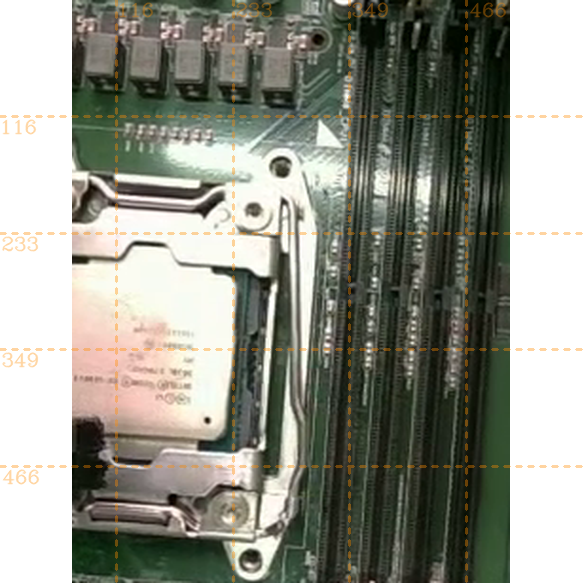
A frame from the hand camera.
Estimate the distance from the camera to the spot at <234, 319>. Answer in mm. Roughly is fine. Close to 176 millimeters.
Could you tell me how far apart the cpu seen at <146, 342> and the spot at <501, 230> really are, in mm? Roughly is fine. That's roughly 88 millimeters.
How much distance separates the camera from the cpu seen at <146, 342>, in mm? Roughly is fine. I'd say 176 millimeters.
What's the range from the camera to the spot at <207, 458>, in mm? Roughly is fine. Around 171 millimeters.
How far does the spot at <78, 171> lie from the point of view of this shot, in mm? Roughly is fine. About 186 millimeters.
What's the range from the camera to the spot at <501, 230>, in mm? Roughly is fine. The spot at <501, 230> sits about 180 millimeters away.
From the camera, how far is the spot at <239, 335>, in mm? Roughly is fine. It's 177 millimeters away.
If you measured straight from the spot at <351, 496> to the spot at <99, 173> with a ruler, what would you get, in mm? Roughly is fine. Around 96 millimeters, point to point.
